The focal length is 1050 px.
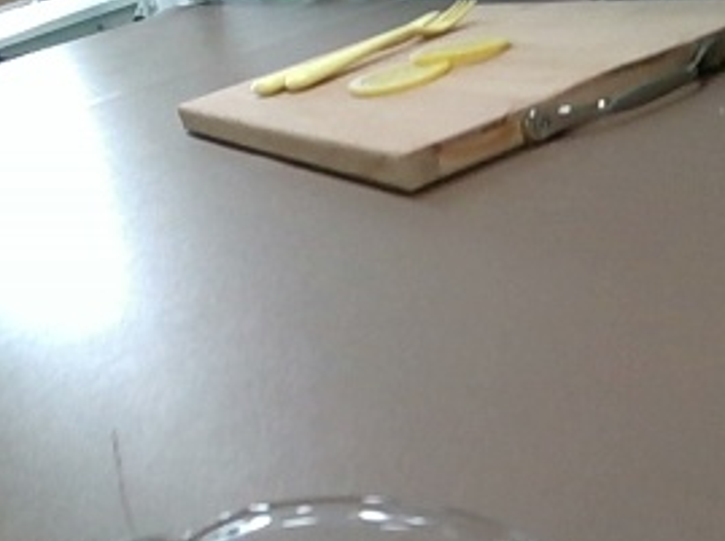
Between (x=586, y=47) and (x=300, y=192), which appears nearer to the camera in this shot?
(x=300, y=192)

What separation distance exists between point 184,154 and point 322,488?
0.441 meters

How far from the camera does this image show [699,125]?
42.4 centimetres

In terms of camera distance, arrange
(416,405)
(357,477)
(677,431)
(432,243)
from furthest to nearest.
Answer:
(432,243)
(416,405)
(357,477)
(677,431)

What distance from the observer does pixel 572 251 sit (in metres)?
0.340

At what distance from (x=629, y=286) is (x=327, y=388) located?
0.093 metres

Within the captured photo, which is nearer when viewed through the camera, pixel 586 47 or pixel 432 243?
pixel 432 243

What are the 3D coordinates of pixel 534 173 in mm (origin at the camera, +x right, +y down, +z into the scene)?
(71, -40, 427)

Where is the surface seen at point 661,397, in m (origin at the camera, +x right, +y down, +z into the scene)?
(0.071, 0.030, 0.242)

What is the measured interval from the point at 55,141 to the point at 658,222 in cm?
61.7

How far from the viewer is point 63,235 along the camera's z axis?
55.5 centimetres

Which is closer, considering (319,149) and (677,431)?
(677,431)

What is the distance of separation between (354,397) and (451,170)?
0.184m

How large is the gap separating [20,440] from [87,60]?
43.68 inches

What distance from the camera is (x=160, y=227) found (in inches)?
20.36

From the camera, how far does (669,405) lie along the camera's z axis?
23.8cm

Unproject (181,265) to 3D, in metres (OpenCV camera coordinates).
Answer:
(-0.076, -0.002, 0.450)

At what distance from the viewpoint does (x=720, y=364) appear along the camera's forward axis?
0.814 ft

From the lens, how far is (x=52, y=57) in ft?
5.083

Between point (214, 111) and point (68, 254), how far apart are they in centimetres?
18.5

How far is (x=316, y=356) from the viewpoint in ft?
1.052

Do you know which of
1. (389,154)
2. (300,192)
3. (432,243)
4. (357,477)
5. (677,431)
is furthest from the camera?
(300,192)

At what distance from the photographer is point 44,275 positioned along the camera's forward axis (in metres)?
0.493
